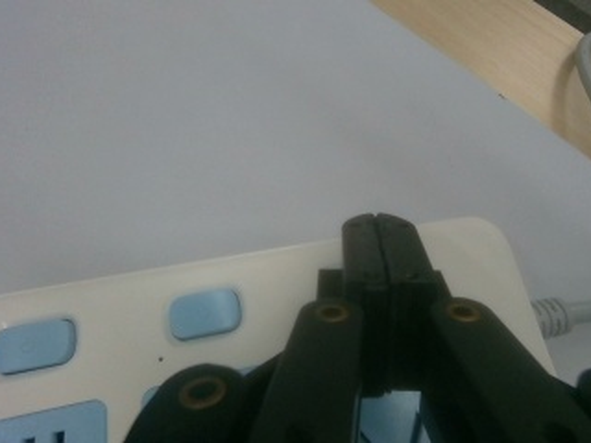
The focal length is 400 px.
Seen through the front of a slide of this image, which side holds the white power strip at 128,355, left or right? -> left
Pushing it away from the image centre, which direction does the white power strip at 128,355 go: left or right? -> left
